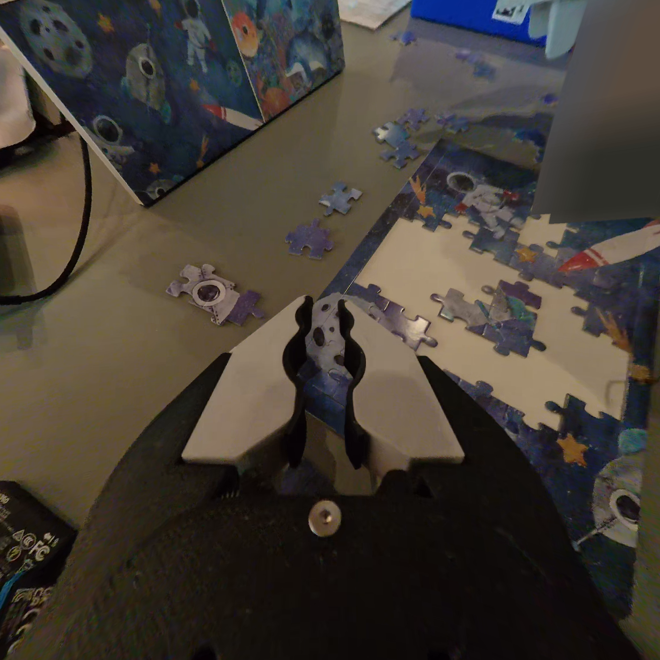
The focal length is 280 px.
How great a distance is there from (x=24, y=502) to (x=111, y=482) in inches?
5.32

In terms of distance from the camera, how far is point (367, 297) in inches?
7.91

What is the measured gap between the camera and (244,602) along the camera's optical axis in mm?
41

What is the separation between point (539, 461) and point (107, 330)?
277 millimetres

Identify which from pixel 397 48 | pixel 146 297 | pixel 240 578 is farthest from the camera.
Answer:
pixel 397 48

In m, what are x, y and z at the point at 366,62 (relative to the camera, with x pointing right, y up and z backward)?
(0.046, 0.338, -0.350)

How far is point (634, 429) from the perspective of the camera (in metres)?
0.167

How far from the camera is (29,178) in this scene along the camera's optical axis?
240mm

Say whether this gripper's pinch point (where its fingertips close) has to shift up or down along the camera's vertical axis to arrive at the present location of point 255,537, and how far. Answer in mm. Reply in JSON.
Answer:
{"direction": "down", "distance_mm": 50}

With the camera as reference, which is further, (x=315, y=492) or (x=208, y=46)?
(x=208, y=46)

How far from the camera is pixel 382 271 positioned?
212 millimetres

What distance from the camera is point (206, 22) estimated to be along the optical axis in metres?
0.214

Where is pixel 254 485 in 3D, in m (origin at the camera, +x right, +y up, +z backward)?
(-0.016, -0.034, -0.060)

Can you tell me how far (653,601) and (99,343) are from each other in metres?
0.330

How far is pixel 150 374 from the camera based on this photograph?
0.171m

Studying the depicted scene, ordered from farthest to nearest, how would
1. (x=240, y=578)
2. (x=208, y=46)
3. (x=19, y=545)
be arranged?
(x=208, y=46) > (x=19, y=545) > (x=240, y=578)

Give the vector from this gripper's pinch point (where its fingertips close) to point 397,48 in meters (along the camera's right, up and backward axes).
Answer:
(0.091, 0.363, -0.219)

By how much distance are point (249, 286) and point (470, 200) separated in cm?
20.9

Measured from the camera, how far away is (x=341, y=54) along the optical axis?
1.070ft

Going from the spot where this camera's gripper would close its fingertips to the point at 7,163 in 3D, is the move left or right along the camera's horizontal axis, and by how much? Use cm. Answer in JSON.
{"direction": "left", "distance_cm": 28.7}

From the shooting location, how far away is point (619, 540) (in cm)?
14.3

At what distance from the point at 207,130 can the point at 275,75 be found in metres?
0.098

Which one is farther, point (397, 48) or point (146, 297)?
point (397, 48)

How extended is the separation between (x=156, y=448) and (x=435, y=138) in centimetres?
35.1

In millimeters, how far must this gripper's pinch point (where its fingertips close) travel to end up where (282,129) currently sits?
238

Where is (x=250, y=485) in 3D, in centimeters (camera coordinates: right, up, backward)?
(-1.7, -3.4, -6.0)

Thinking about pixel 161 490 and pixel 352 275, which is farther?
pixel 352 275
